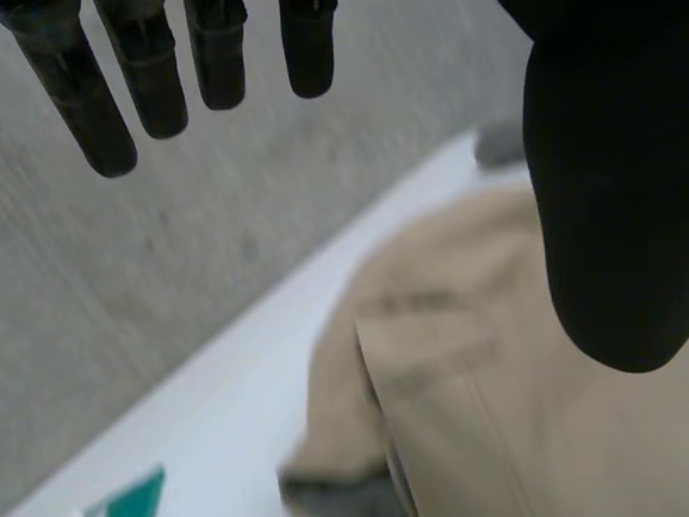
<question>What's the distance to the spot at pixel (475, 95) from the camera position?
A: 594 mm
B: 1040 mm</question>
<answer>B</answer>
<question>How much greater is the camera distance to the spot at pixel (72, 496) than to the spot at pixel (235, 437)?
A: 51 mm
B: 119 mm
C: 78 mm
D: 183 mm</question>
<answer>C</answer>
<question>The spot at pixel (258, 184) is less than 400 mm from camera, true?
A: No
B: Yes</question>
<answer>A</answer>
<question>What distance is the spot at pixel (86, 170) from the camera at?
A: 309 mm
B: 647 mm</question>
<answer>B</answer>
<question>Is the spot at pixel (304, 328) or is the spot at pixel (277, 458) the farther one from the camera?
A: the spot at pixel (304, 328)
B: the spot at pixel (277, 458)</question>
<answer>A</answer>
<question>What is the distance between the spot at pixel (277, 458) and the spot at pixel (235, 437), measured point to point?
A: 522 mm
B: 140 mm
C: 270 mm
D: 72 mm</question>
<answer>D</answer>
